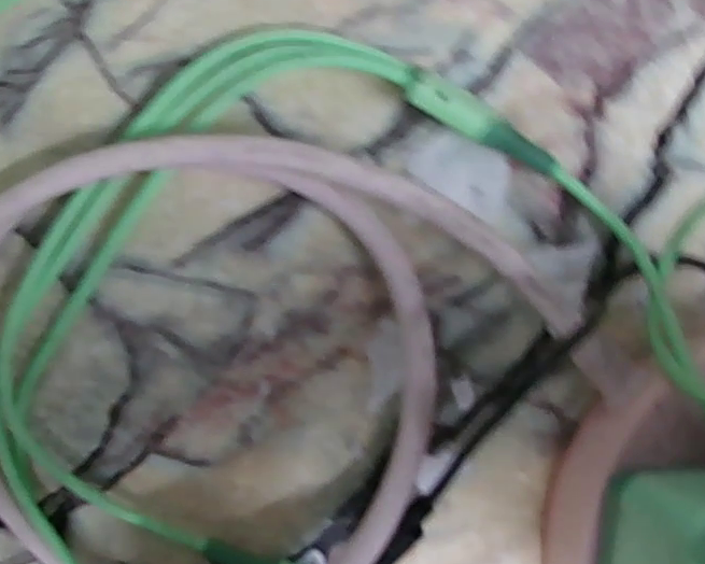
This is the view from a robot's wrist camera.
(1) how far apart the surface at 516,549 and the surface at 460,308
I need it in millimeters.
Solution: 63 millimeters
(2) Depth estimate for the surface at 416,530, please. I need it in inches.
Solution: 6.5 inches
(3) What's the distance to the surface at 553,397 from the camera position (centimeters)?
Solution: 17.4 centimeters
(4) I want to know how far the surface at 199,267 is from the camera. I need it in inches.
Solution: 6.9 inches
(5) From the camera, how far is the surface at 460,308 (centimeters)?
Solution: 17.5 centimeters
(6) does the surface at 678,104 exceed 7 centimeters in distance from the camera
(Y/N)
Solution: Y
